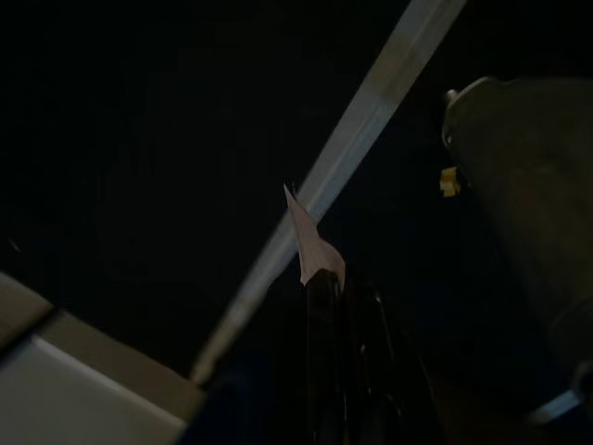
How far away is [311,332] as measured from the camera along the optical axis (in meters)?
0.076

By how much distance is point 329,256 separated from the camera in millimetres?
112

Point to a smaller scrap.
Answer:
[311, 241]
